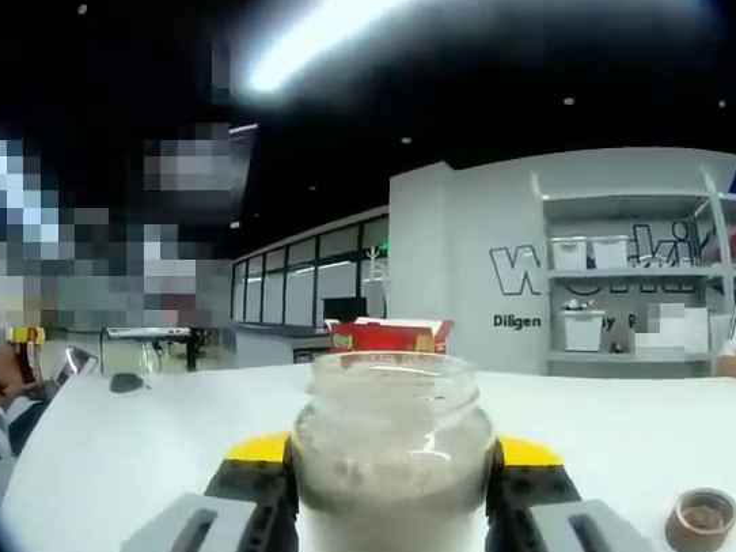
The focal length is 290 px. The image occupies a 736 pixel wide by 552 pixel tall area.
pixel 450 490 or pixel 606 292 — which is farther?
pixel 606 292

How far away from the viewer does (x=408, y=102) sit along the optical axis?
2090 millimetres

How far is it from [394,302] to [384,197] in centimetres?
165.4

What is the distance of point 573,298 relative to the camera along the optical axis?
77.42 inches

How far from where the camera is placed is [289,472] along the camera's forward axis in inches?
3.22

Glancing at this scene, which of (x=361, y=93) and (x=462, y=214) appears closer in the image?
(x=361, y=93)

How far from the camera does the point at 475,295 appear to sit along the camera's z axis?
8.577 feet

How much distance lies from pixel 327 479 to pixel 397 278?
290.9cm

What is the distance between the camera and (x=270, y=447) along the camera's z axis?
0.09 meters

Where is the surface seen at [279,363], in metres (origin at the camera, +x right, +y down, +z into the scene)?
(-0.809, 0.766, 2.399)

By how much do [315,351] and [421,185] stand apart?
198.9 centimetres

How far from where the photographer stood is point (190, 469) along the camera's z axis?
22.9cm

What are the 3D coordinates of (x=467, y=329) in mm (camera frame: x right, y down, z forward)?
(965, 514, 2626)

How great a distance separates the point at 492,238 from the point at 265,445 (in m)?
2.79

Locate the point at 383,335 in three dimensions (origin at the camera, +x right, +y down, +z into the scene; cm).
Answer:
(2.8, 10.6, 50.6)

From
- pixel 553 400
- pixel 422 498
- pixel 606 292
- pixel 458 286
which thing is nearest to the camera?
pixel 422 498

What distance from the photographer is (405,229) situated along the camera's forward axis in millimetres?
2983

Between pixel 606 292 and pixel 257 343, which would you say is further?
pixel 257 343

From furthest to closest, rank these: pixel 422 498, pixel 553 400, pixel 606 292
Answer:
pixel 606 292
pixel 553 400
pixel 422 498

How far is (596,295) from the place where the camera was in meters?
1.83

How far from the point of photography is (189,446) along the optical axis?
0.934 ft

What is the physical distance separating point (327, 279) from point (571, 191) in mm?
3758

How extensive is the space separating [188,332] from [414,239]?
243.8cm
